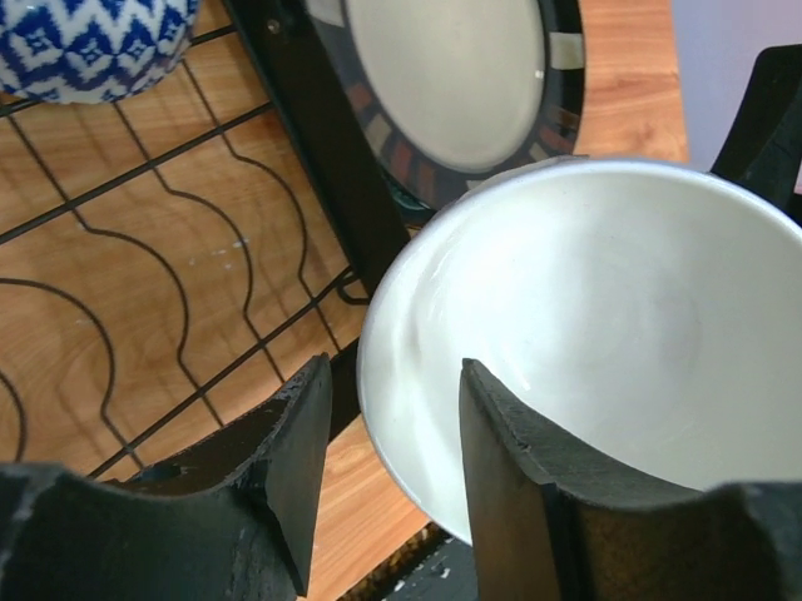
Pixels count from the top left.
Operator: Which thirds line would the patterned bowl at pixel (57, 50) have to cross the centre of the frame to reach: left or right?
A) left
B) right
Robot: B)
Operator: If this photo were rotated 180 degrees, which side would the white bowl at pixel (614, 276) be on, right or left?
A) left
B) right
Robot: A)
